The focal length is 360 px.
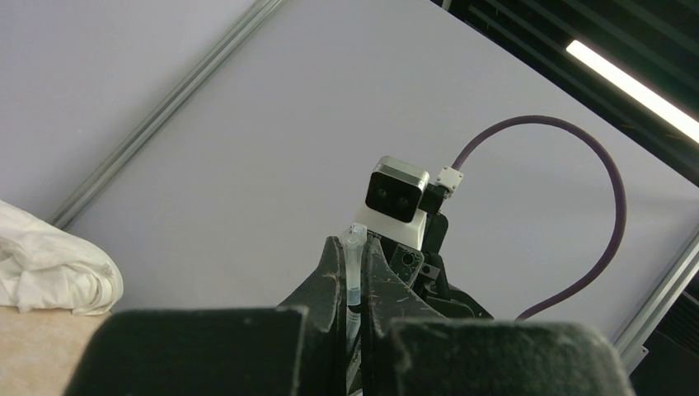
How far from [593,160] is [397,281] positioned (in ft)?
2.72

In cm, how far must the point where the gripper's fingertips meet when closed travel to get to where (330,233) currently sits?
60.8

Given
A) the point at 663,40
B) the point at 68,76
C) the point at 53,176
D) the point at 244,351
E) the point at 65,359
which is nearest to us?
the point at 244,351

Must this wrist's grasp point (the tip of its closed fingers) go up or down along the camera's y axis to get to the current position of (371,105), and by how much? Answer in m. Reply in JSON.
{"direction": "up", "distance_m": 0.225}

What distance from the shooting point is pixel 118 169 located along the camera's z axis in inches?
30.74

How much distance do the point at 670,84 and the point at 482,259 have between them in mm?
1896

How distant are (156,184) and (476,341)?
2.877 ft

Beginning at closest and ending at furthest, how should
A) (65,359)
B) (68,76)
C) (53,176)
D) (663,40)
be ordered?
(65,359), (68,76), (53,176), (663,40)

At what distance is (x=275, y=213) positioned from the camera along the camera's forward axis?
2.507 feet

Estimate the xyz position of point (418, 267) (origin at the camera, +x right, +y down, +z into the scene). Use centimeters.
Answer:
(4.6, 5.1, 26.3)

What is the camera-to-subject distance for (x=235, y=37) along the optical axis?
2.675 feet

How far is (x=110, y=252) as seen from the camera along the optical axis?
76.4cm

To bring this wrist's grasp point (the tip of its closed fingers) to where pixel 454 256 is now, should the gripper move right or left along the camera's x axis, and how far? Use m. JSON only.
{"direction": "right", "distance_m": 0.205}

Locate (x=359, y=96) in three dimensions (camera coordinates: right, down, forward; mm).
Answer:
(10, -227, 795)

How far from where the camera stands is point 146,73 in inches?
28.21

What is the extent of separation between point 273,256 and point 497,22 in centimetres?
219.2

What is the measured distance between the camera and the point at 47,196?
713mm

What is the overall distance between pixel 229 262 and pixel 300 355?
2.539ft

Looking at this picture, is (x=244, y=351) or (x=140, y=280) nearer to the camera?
(x=244, y=351)

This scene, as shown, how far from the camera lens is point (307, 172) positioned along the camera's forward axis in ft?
2.54

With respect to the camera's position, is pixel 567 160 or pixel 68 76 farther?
pixel 567 160

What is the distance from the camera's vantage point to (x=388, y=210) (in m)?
0.28

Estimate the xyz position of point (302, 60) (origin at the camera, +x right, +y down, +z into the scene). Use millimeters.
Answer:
(-122, -315, 815)

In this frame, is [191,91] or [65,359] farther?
[191,91]

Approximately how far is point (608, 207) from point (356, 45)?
2.123 ft

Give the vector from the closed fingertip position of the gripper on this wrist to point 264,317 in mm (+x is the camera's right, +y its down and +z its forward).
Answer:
(-9, -8, -115)

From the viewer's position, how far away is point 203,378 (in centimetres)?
3.1
